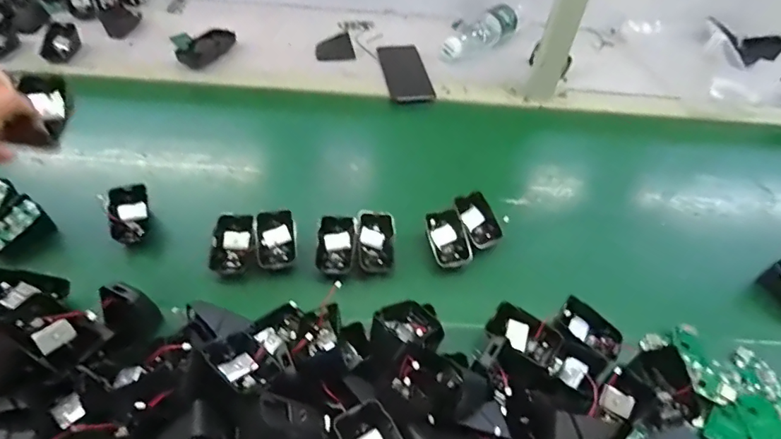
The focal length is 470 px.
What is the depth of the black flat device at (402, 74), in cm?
80.6
